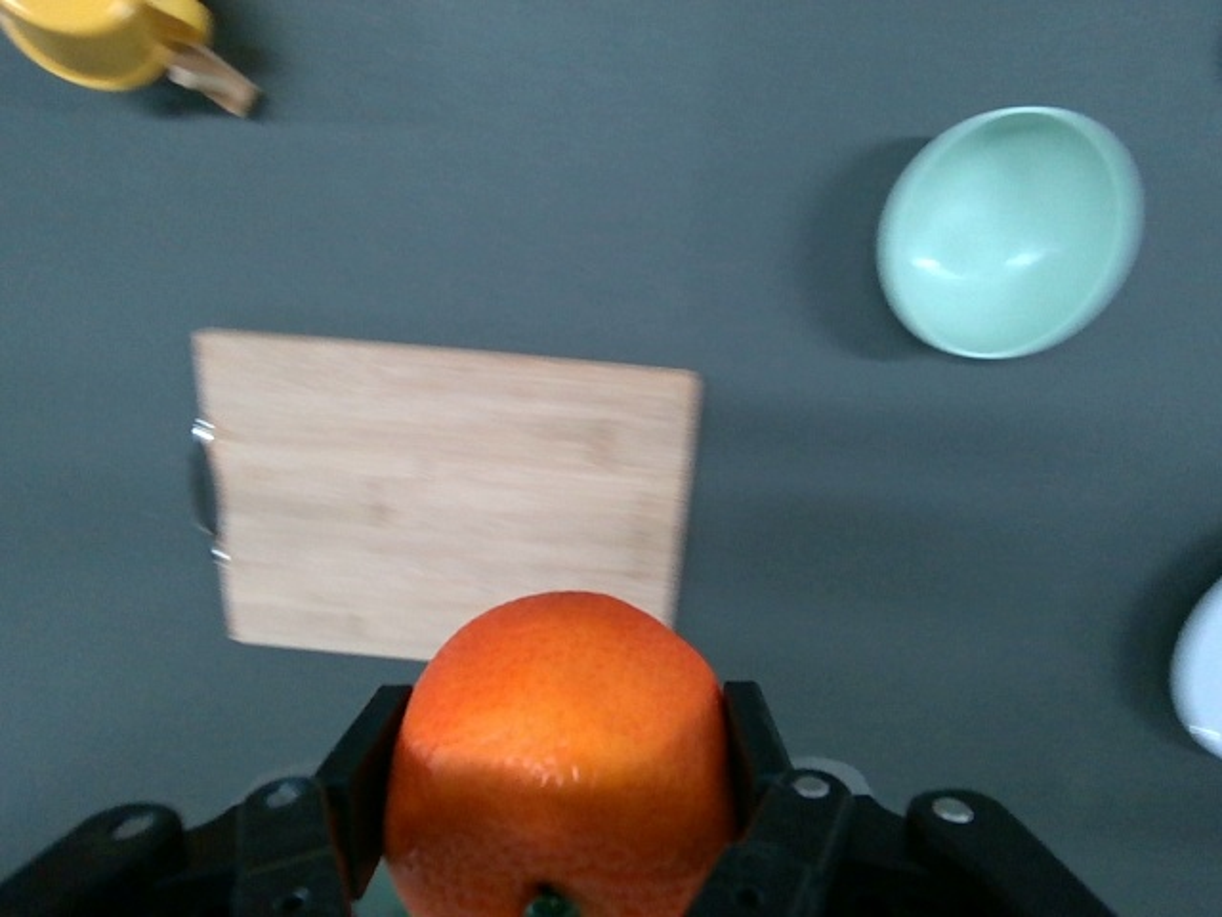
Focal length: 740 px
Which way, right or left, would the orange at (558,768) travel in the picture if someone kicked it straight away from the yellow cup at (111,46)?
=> Right
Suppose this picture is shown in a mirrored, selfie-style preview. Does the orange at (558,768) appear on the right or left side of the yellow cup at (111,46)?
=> Left
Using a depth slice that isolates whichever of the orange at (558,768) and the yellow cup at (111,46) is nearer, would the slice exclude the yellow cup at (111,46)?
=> Yes
